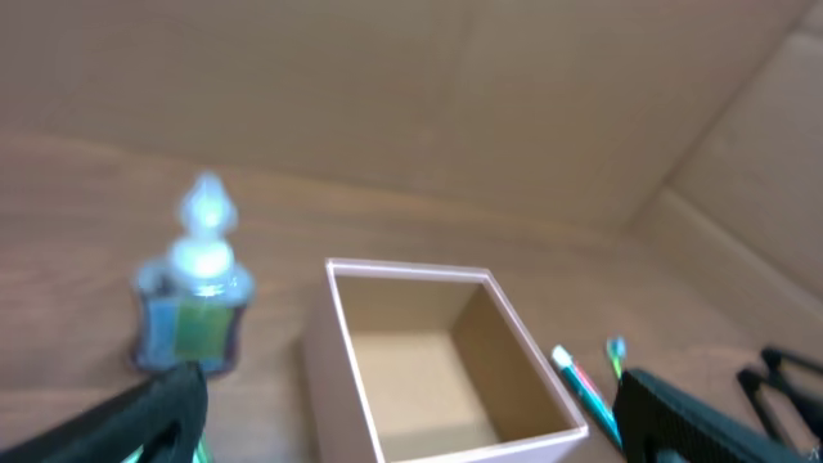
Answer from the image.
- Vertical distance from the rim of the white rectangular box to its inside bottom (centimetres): 10.2
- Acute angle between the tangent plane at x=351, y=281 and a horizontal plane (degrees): 88
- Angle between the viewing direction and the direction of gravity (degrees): 58
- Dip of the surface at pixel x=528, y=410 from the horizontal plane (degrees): 89
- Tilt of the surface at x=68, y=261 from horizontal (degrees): 0
